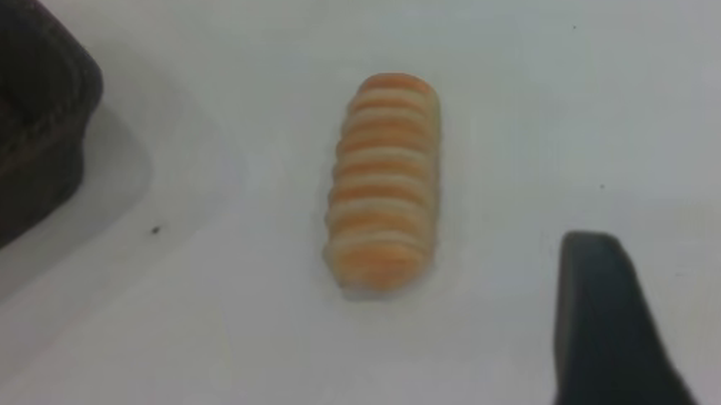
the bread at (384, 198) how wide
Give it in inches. roughly 2.5 inches
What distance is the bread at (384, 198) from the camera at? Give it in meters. roughly 0.489 meters
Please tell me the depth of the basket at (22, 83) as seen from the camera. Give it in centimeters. roughly 56.4 centimeters
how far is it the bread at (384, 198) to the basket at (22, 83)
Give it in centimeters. roughly 25.3 centimeters
